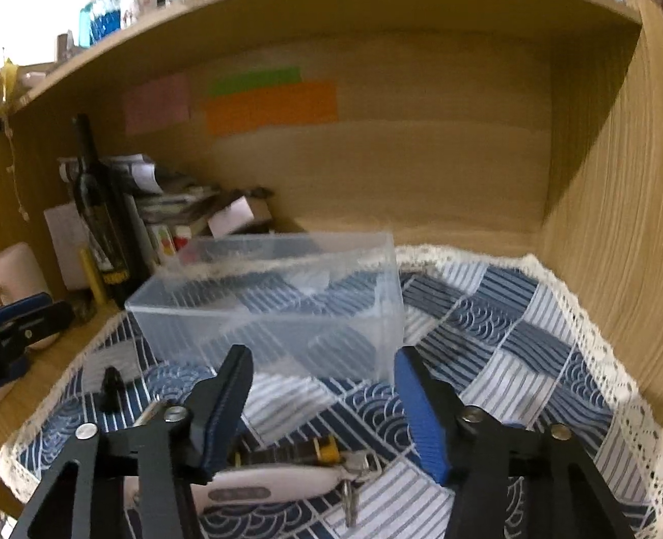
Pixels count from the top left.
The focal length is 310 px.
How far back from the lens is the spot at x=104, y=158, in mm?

Roughly 331 mm.

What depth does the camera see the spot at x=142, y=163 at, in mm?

Roughly 343 mm.

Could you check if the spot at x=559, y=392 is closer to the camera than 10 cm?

No.

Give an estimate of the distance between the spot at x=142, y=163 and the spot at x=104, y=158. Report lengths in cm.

Roughly 6.7 cm.

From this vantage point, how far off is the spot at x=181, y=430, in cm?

Roughly 6.6 cm.

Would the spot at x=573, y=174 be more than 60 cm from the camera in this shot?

No.

